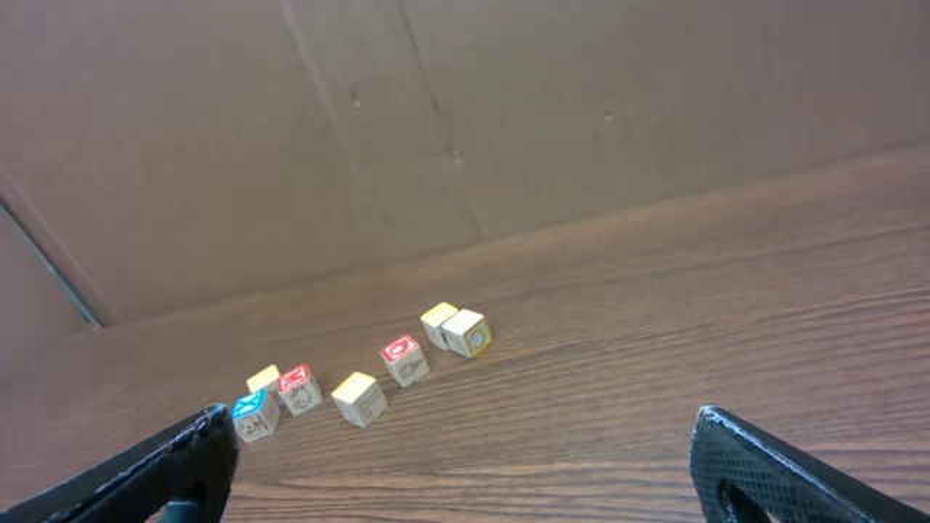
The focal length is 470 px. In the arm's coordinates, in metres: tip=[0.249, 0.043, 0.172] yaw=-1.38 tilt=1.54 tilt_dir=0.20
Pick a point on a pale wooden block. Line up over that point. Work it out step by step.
Pale wooden block: pixel (359, 398)
Spot straight below the gripper: below the picture
Error right in the picture ≈ -0.145 m
Error up in the picture ≈ 0.228 m
Picture right, in the arm's axes = (cos(yaw), sin(yaw)) = (cos(-1.38), sin(-1.38)) = (0.190, -0.982)
Picture up, in the arm's axes = (-sin(yaw), cos(yaw)) = (0.982, 0.190)
Move = error right × picture right + error up × picture up = -0.145 × (0.190, -0.982) + 0.228 × (0.982, 0.190) = (0.196, 0.186) m
New position = tip + move = (0.249, 0.043) + (0.196, 0.186) = (0.445, 0.229) m
Distance to move = √(0.196² + 0.186²) = 0.270 m
Already lined up (within 0.02 m)? 0.270 ≥ 0.02, so no
